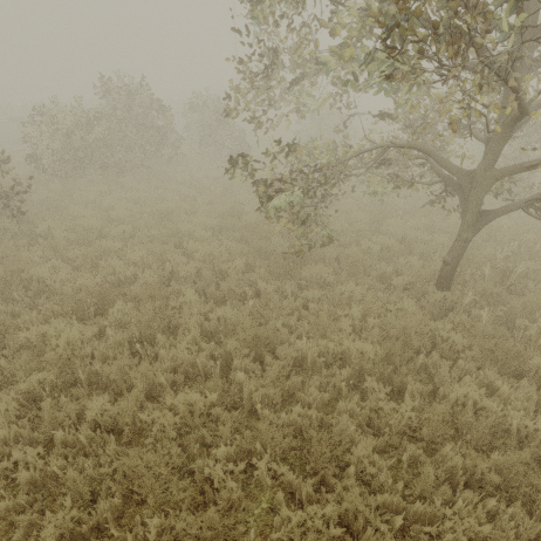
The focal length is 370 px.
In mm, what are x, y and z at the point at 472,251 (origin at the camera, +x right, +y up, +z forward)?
(4619, 407, 8566)

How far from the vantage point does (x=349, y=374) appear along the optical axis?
5267 millimetres

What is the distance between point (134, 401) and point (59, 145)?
12751mm

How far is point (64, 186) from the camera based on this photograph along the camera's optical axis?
1355 cm

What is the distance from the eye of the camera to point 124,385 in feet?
15.9

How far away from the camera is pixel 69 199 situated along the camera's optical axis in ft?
40.5

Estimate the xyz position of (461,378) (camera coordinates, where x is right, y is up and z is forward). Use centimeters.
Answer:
(281, -160, 529)

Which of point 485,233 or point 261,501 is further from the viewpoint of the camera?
point 485,233

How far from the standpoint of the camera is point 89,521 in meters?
3.32

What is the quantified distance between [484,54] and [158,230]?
7252 mm

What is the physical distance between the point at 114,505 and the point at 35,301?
4.65m

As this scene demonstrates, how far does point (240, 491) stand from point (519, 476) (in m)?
2.88

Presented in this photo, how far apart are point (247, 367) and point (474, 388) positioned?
2.94 meters

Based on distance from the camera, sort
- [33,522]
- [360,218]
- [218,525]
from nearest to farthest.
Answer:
[218,525]
[33,522]
[360,218]

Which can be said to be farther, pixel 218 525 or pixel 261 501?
pixel 261 501

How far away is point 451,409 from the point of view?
16.1 ft

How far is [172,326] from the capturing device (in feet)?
21.8

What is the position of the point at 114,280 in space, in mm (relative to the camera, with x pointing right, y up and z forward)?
(-3173, -237, 7711)

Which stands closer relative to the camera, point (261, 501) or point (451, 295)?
point (261, 501)

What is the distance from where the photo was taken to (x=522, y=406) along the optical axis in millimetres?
4584

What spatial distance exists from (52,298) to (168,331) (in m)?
2.31

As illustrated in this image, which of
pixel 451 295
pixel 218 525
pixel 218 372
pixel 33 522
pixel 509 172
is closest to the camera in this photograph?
pixel 218 525
